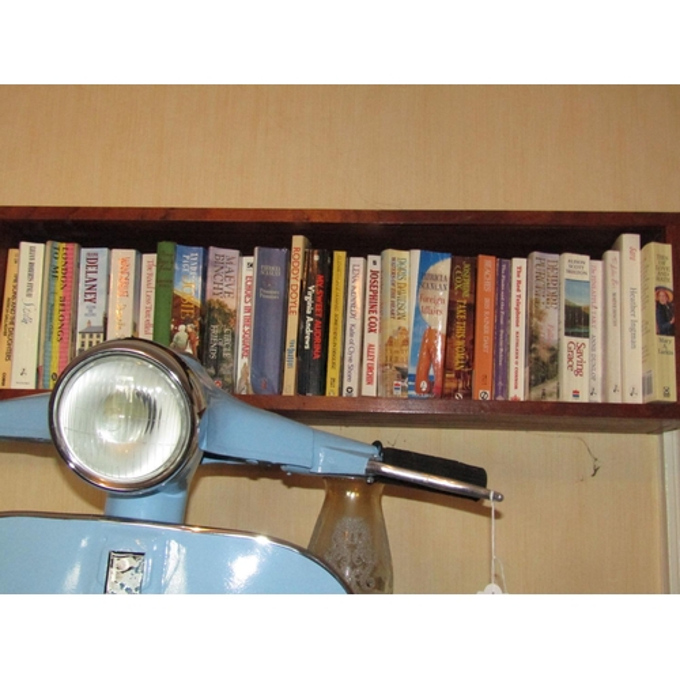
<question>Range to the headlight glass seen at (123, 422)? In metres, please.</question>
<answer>1.099 m</answer>
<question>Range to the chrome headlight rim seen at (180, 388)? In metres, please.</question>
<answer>1.091 m</answer>
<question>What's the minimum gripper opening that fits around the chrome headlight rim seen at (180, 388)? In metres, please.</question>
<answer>0.151 m</answer>
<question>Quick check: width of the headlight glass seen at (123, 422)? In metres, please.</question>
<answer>0.142 m</answer>
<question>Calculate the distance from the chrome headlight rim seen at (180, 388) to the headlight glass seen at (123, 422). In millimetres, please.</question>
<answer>67 mm</answer>
